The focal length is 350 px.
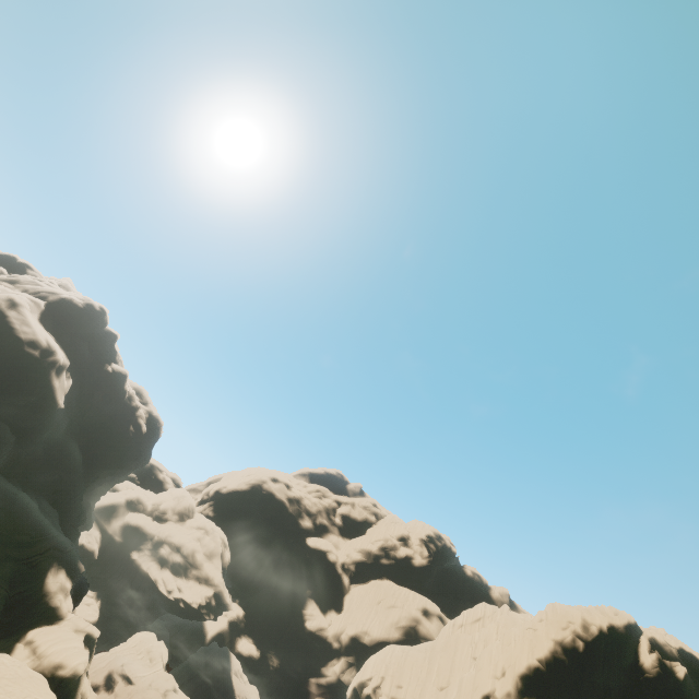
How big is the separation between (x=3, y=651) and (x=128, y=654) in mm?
25097

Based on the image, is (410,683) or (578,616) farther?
(410,683)

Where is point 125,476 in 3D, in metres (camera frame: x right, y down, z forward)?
(-38.77, 21.98, 60.38)

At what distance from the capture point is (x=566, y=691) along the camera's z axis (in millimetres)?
34875

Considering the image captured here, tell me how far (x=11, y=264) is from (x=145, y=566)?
192 feet

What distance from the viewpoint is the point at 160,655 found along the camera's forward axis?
51031mm

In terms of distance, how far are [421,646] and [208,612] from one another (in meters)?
38.5

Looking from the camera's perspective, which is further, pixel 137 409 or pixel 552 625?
pixel 137 409

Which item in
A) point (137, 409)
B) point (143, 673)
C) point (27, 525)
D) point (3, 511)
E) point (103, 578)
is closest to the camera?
point (3, 511)

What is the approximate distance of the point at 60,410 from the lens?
41.8 meters

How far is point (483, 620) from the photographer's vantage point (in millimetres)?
57812

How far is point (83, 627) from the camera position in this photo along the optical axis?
34.2 metres

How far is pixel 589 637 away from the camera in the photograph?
37219 millimetres

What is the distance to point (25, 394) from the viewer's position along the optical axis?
119 feet

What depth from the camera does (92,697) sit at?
108ft

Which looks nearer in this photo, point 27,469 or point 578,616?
point 578,616

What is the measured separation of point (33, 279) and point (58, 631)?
150 feet

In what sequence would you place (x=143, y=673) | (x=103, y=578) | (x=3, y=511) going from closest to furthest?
(x=3, y=511), (x=143, y=673), (x=103, y=578)

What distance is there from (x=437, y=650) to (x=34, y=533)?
57.5 m

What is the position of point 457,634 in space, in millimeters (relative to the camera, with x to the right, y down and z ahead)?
(17411, 46045, 56562)

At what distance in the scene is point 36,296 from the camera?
45156 millimetres

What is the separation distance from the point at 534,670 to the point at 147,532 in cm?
7481

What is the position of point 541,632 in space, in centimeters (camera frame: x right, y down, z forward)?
(2141, 3165, 3903)
